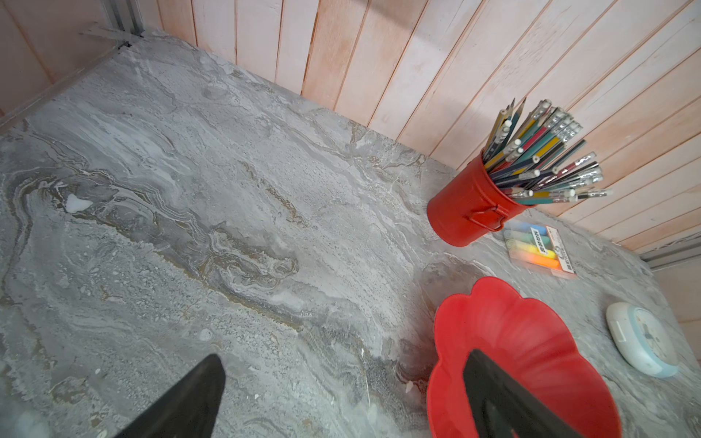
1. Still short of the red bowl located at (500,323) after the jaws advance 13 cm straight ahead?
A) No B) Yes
B) Yes
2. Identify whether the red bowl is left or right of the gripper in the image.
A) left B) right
B) right
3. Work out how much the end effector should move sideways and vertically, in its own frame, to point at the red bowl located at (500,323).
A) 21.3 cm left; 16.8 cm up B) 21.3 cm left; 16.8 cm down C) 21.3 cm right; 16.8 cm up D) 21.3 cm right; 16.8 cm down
D) 21.3 cm right; 16.8 cm down
